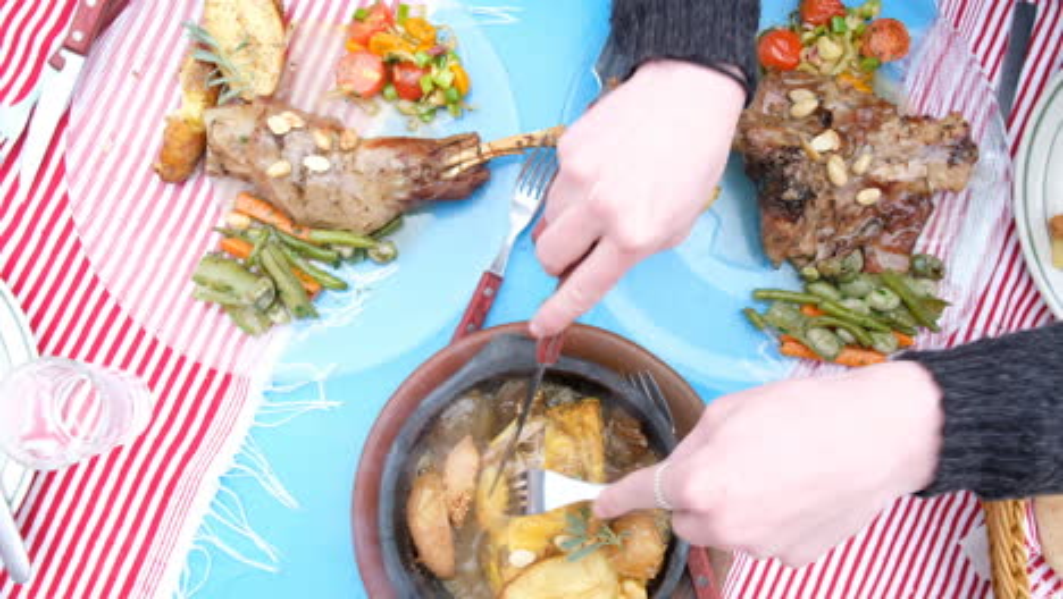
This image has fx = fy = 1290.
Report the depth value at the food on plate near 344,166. 933 mm
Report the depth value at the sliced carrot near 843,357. 956 mm
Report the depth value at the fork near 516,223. 946 mm
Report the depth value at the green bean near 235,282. 924 mm
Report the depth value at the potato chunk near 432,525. 834 mm
